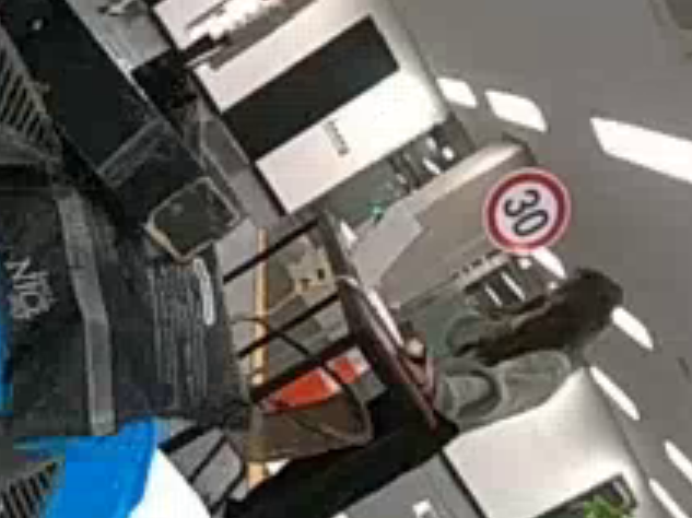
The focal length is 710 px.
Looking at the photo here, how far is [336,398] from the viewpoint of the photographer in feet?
7.965

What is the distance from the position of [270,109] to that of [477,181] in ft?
7.573

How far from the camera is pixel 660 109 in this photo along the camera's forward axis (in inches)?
155.81

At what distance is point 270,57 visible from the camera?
6.992 m

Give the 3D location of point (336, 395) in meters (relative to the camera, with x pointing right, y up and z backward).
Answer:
(-0.039, -0.483, -2.500)

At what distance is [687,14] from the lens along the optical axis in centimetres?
322.2

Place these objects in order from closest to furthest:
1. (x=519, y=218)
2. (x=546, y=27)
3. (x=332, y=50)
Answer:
(x=519, y=218), (x=546, y=27), (x=332, y=50)

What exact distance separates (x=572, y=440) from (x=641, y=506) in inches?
38.18

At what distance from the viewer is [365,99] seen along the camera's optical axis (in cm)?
718.4

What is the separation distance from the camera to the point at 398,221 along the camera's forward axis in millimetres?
2120

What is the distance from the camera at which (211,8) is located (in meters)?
6.818

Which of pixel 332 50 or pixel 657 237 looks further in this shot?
pixel 332 50

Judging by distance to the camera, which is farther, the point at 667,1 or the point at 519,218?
the point at 519,218

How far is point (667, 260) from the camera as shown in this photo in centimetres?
482.3

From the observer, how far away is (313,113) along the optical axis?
7120 mm

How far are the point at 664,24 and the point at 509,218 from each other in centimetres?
111.2

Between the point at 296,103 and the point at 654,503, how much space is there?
5.326 meters

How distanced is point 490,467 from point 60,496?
695.4 centimetres

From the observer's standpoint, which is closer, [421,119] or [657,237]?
[657,237]

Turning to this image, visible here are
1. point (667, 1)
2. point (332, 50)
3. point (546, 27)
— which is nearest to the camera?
point (667, 1)

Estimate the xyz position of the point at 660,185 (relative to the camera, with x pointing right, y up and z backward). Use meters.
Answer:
(1.859, 0.432, -4.384)

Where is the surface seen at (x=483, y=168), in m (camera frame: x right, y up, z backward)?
(1.103, 0.725, -5.929)

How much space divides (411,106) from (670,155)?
11.576 ft
